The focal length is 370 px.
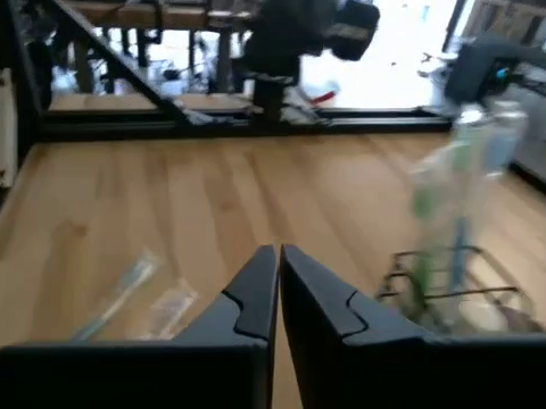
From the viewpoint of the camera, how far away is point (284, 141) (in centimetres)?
59.7

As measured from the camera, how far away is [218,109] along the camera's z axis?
0.617m

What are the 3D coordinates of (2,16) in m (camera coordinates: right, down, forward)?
(-0.314, -0.219, 0.406)

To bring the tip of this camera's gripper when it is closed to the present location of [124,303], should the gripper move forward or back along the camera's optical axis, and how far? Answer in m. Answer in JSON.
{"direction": "forward", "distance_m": 0.205}

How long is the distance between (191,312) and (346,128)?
0.441 meters

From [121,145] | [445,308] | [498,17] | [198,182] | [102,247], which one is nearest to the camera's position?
[445,308]

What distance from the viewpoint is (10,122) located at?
1.442 ft

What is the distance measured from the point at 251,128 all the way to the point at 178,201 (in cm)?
20.6

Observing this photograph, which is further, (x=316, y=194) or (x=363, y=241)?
(x=316, y=194)

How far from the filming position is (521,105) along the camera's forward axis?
315.6cm

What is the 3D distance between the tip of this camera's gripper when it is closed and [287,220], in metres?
0.329

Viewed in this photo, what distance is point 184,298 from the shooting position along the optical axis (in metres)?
0.330

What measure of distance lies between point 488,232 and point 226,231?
32.2 cm

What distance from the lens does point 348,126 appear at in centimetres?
64.3

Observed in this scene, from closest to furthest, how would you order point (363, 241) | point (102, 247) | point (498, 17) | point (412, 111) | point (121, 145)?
point (102, 247), point (363, 241), point (121, 145), point (412, 111), point (498, 17)

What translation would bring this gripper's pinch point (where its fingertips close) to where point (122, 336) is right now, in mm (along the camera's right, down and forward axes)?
(-124, 89, 181)

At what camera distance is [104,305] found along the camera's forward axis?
31.1 centimetres

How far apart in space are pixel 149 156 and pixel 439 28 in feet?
15.030

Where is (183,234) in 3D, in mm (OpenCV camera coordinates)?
(-97, 32, 397)

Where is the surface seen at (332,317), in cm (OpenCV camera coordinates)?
(1.0, 2.0, 6.7)

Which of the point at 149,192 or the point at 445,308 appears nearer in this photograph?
the point at 445,308

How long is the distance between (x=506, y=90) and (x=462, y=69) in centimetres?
39.6

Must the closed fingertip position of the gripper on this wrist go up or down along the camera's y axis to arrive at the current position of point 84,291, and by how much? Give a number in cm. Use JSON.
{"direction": "down", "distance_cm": 6.0}

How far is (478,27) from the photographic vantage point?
3549mm

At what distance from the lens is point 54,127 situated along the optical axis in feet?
1.679

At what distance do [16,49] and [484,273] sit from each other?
1.974 ft

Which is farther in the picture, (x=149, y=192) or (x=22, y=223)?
(x=149, y=192)
